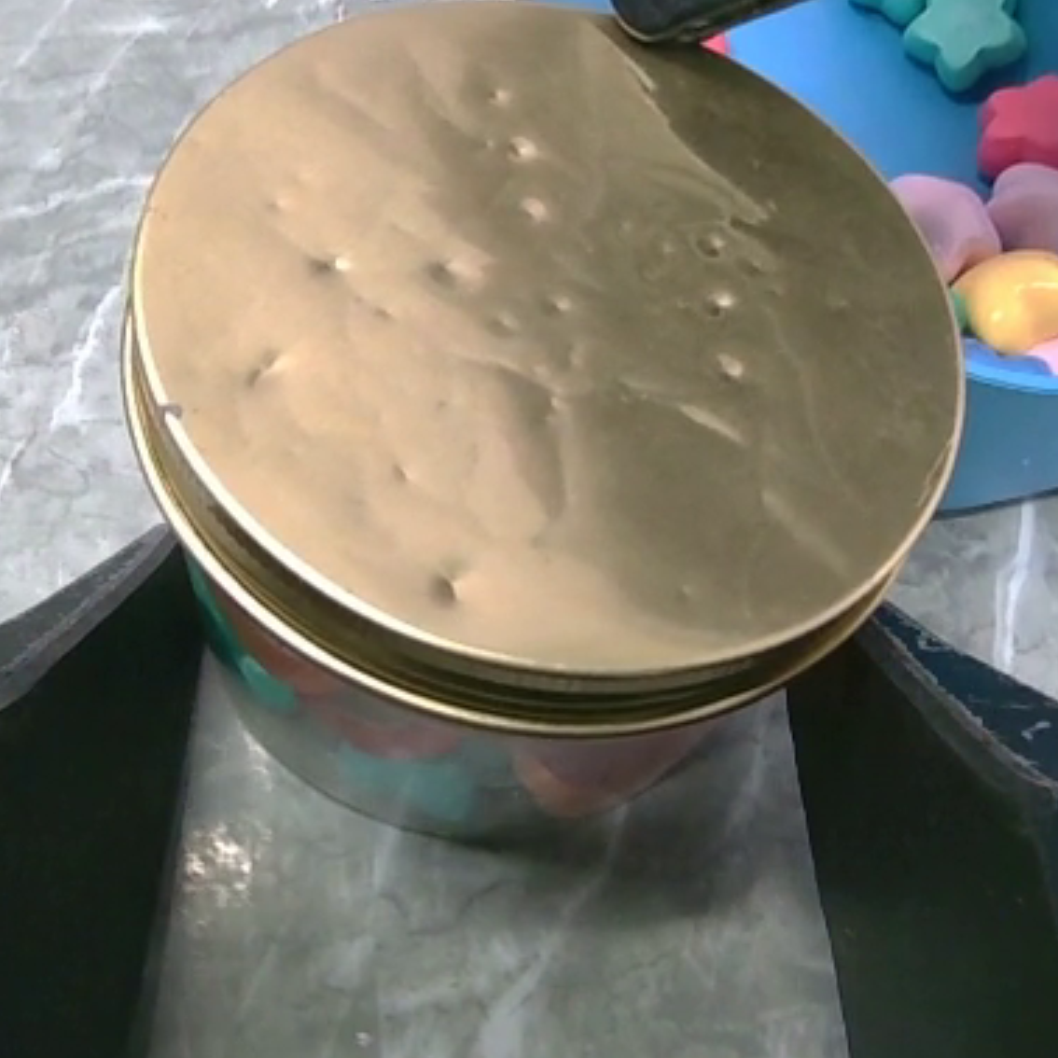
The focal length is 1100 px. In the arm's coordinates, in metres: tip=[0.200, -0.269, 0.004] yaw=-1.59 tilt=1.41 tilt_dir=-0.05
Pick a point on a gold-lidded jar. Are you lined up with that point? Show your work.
Gold-lidded jar: pixel (541, 356)
Where the gripper would land if lowered vertically: (504, 576)
Offset right in the picture ~ -0.004 m
Offset up in the picture ~ -0.002 m
Picture right, in the arm's axes = (cos(yaw), sin(yaw)) = (cos(-1.59), sin(-1.59)) = (-0.019, -1.000)
Picture up, in the arm's axes = (-sin(yaw), cos(yaw)) = (1.000, -0.019)
Move = offset right * picture right + offset up * picture up = -0.004 * (-0.019, -1.000) + (-0.002) * (1.000, -0.019) = (-0.002, 0.004) m
New position = tip + move = (0.200, -0.269) + (-0.002, 0.004) = (0.198, -0.265) m
Length of the move = sqrt((-0.002)**2 + 0.004**2) = 0.004 m
Lined up (within 0.02 m)? 0.004 < 0.02, so yes
